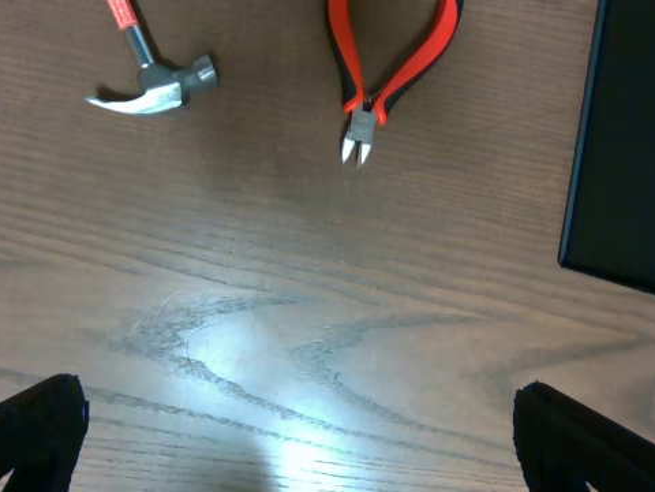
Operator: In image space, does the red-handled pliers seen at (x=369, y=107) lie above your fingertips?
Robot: yes
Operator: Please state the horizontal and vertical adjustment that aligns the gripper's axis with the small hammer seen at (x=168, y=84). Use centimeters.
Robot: 6.8 centimeters left / 4.8 centimeters up
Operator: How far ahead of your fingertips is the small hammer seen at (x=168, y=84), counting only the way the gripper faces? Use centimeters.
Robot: 16.4 centimeters
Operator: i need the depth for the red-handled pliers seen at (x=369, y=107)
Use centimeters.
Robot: 23.4 centimeters
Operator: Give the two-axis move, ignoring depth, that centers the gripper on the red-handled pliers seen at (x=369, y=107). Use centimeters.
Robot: 3.5 centimeters right / 3.5 centimeters up
